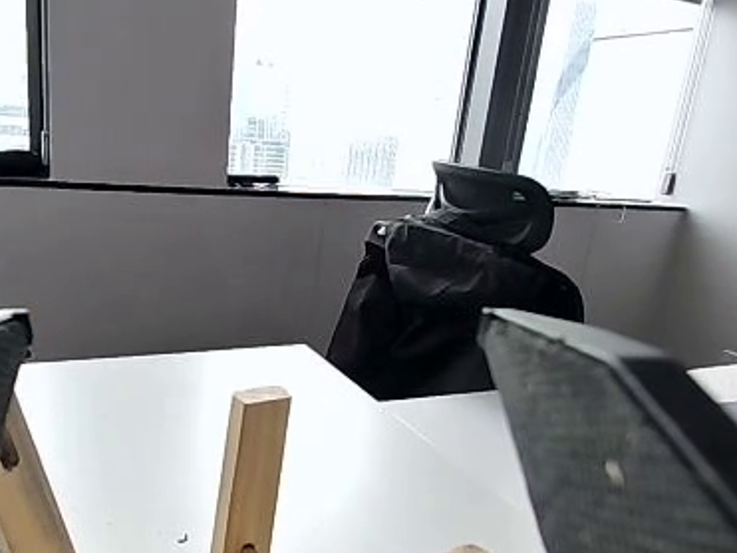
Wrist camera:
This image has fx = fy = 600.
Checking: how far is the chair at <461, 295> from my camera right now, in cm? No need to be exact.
106
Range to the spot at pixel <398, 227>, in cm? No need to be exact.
122
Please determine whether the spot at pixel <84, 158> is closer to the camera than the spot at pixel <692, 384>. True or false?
false
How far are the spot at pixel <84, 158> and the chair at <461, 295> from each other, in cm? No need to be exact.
96
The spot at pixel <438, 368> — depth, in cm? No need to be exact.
115
